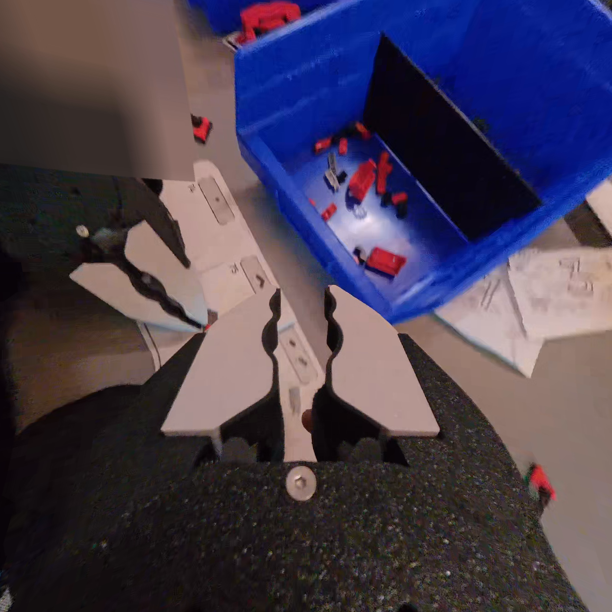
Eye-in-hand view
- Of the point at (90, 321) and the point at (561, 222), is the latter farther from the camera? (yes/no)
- yes
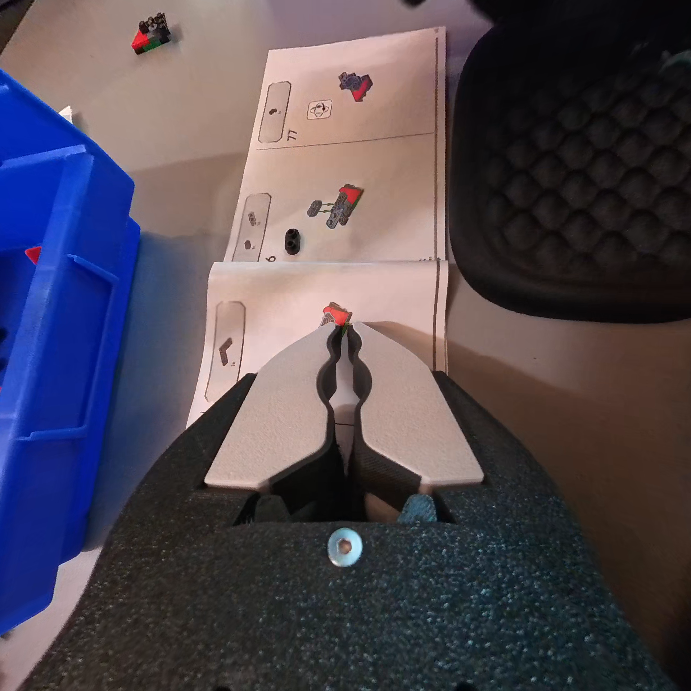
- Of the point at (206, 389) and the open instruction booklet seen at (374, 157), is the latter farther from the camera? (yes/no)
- yes
